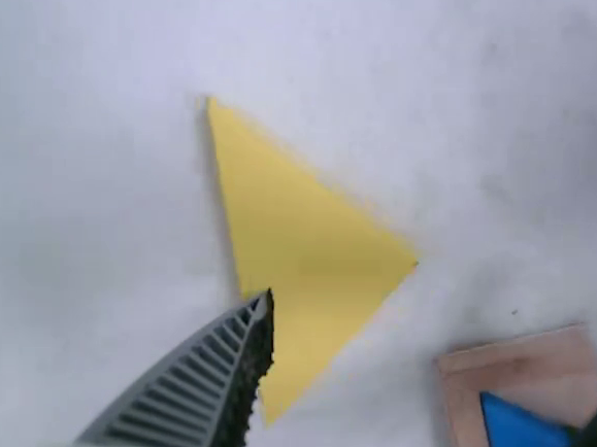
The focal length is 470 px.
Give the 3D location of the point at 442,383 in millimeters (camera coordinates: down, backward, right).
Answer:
(48, -141, 43)

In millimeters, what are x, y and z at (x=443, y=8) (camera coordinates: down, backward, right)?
(-49, -108, 33)

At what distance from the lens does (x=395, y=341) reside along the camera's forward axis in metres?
0.146

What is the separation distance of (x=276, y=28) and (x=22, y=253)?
0.095 metres

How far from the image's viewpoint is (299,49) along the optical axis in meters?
0.114

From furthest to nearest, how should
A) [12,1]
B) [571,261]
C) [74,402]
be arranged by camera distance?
[74,402] > [571,261] > [12,1]

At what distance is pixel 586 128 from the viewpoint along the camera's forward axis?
0.119 m

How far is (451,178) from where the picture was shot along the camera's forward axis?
127 mm

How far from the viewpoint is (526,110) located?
4.61 inches

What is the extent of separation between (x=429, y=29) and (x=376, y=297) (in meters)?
0.073

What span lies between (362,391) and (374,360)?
0.014 metres

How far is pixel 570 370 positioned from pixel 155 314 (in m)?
0.125

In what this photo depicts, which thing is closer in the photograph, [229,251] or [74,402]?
[229,251]

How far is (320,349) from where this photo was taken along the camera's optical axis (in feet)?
0.470

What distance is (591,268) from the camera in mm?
136

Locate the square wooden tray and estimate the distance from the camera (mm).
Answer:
(464,384), 139 mm

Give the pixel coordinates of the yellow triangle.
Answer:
(299, 256)

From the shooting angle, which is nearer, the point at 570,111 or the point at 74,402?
the point at 570,111

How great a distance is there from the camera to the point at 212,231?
0.134 metres
